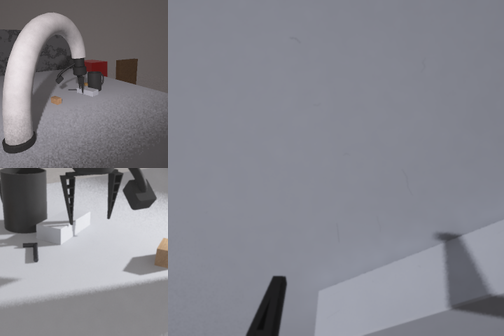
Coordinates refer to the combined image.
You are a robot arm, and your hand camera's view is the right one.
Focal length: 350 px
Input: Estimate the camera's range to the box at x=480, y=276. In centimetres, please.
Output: The depth is 13.1 cm.
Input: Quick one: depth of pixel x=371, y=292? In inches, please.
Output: It's roughly 6.3 in from the lens.
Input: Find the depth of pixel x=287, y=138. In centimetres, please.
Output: It's 12.1 cm away.
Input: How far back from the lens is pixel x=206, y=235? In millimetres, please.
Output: The depth is 157 mm.
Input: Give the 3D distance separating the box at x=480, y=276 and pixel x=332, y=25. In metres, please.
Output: I get 0.104 m.
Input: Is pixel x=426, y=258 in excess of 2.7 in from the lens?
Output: yep
